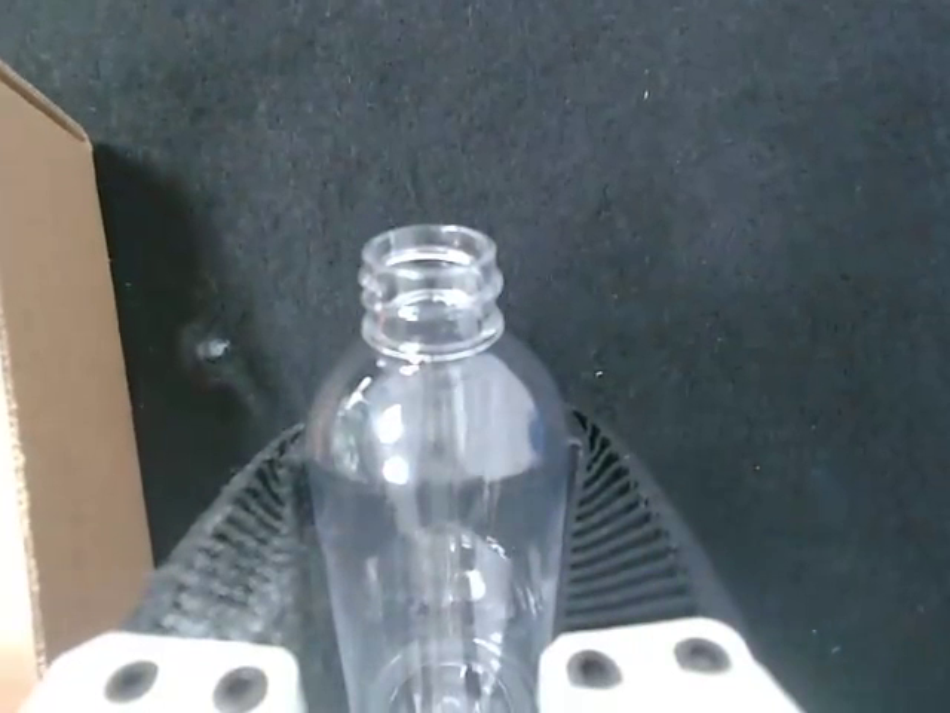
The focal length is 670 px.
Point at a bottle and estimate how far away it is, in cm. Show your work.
Position in the image: (440, 446)
Endpoints: (310, 469), (569, 469)
Size in the image = 569 - 310 = 259 px
Real size: about 4.4 cm
Depth = focal length * real size / size in the image = 670 * 4.4 / 259 = 11.4 cm
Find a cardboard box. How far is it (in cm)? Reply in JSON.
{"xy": [74, 534], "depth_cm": 14.3}
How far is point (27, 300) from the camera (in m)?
0.144
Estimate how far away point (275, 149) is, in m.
0.191
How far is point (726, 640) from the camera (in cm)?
7.9
